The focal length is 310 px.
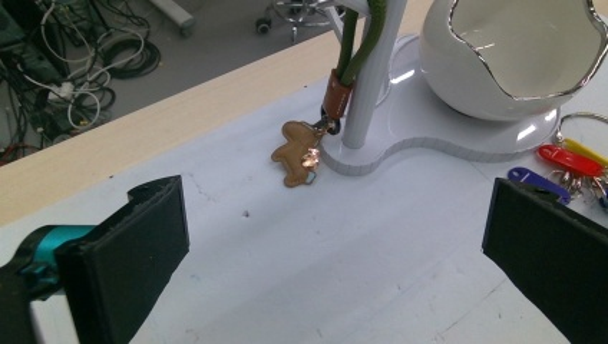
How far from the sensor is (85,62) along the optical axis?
4.077ft

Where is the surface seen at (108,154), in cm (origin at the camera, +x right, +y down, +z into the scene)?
(-18.8, -1.7, 29.6)

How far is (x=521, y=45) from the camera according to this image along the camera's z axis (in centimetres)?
28.7

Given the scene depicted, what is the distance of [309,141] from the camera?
26.9 cm

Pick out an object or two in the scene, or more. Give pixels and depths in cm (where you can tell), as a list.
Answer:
- small tan leather charm (298,152): 26.8 cm
- green cord (364,55)

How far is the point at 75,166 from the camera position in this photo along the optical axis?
0.288 metres

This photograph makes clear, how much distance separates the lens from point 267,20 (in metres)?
1.343

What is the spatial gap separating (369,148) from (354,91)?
0.068 metres

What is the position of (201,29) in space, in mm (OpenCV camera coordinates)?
(-457, -635, 1376)

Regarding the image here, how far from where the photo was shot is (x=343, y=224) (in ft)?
0.817

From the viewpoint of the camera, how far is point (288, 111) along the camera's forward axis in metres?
0.307

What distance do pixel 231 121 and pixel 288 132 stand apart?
0.213ft

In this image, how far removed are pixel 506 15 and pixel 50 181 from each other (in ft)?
1.451

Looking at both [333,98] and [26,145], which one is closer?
[333,98]

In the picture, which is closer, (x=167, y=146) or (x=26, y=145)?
(x=167, y=146)

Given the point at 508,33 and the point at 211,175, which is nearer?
the point at 211,175

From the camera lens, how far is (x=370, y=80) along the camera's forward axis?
0.205 m

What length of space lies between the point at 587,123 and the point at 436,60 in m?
0.188
